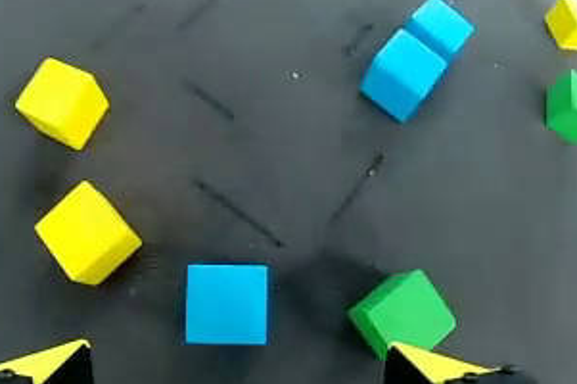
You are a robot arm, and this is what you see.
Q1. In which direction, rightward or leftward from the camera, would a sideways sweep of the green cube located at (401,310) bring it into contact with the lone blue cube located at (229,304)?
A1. leftward

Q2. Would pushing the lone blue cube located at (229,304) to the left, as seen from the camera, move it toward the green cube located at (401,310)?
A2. no

